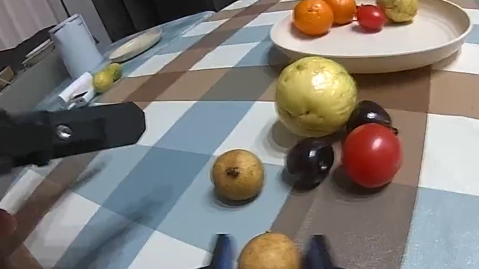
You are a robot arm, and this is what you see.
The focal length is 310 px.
(1) which one is more distant the small brown fruit near [236, 169] or the plate near [436, 33]
Solution: plate
(2) Would the small brown fruit near [236, 169] go between two walls 0.07 m apart? Return a boolean.
Solution: True
(3) What distance is there between the large tomato near [371, 149] and the small brown fruit near [236, 169], in meters? Leave out the unit.
Solution: 0.066
(4) For this image, determine the depth of the large tomato near [371, 149]. Use meters. Leave out the unit.
Solution: 0.137
